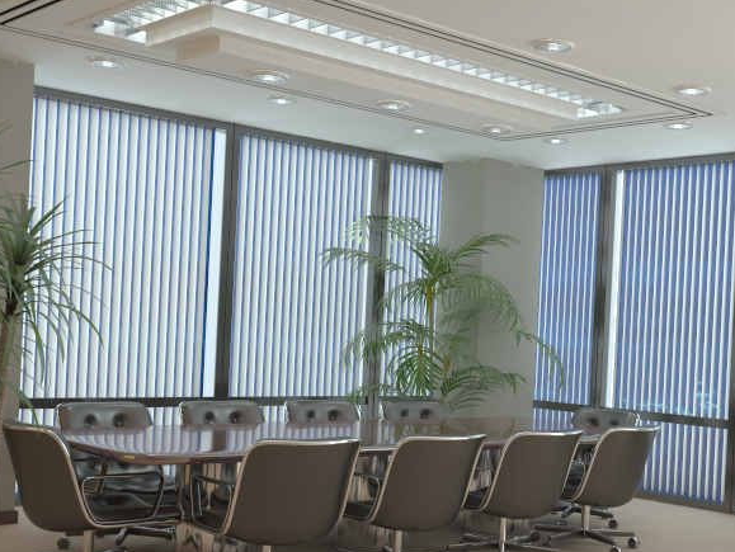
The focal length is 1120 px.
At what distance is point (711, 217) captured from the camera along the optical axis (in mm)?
9530

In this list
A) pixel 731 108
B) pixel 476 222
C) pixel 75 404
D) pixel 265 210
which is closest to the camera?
pixel 75 404

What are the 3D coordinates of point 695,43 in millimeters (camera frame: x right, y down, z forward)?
(1782, -1266, 6030)

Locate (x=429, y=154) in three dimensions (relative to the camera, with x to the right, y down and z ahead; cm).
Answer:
(58, -112, 1041)

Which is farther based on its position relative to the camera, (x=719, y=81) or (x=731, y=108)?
(x=731, y=108)

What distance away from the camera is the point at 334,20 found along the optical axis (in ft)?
20.1

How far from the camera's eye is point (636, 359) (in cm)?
1005

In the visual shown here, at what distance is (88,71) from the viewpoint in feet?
25.7

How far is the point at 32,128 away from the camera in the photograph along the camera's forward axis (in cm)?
854

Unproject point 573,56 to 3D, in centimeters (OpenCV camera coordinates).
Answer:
(120, -127, 649)

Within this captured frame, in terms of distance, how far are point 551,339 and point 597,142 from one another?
2.42 metres

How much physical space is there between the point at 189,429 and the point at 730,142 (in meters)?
4.90

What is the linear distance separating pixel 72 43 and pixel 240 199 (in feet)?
9.16

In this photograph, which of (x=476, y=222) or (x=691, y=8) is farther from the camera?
(x=476, y=222)

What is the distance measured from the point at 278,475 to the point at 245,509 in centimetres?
24

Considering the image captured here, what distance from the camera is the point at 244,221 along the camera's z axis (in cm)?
966

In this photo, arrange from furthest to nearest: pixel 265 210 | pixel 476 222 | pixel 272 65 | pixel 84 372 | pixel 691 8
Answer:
pixel 476 222, pixel 265 210, pixel 84 372, pixel 272 65, pixel 691 8

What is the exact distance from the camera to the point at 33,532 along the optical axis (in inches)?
288

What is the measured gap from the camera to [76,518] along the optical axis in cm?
563

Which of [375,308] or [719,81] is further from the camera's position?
[375,308]

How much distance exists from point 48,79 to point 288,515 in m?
4.14

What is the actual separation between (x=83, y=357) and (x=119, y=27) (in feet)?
9.75

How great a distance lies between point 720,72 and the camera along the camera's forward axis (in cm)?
662
